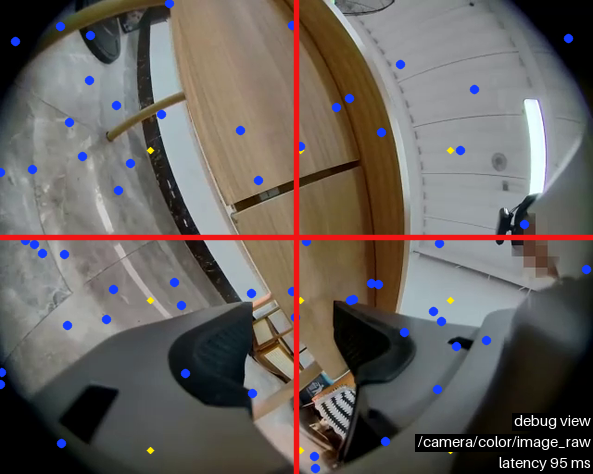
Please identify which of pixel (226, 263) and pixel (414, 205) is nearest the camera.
pixel (226, 263)
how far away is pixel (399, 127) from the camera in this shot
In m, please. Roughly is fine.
1.7
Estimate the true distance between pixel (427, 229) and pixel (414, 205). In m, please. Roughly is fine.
0.5
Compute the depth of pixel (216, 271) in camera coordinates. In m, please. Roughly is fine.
0.8
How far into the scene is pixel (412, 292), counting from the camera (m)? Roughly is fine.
2.0
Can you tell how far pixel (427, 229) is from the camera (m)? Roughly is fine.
2.1
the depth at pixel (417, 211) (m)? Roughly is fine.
2.1
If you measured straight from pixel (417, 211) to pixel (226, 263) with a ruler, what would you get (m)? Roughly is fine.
2.9
